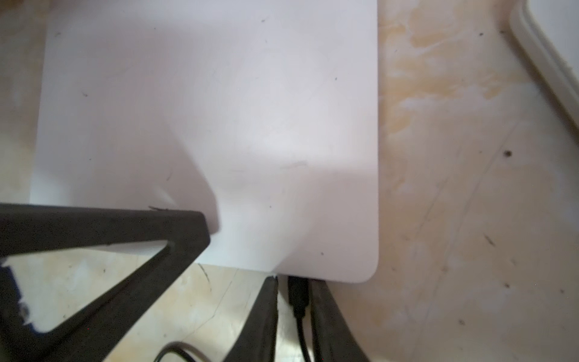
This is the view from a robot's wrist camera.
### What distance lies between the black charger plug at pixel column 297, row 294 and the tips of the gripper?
Close to 0.3 cm.

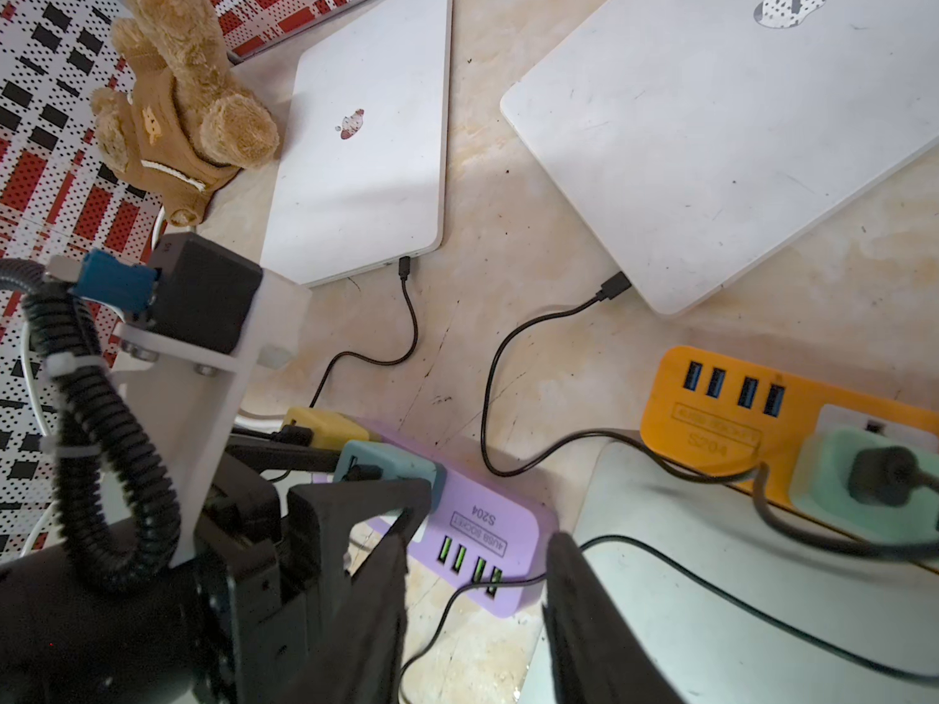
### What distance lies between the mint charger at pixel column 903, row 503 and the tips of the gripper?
Close to 11.4 cm.

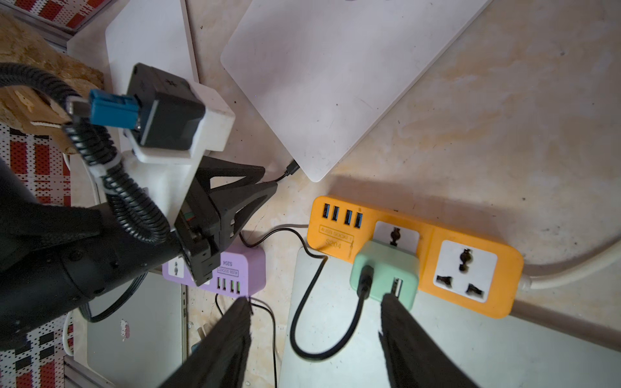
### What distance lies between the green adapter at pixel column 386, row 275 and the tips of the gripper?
Close to 6.3 cm.

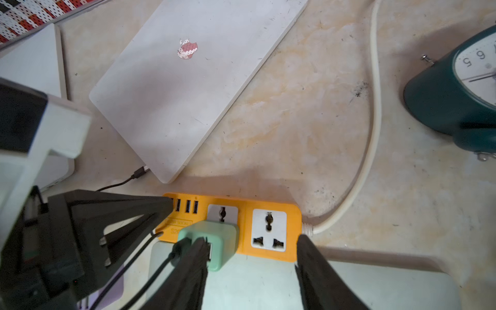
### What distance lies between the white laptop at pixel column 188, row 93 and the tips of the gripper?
Close to 21.2 cm.

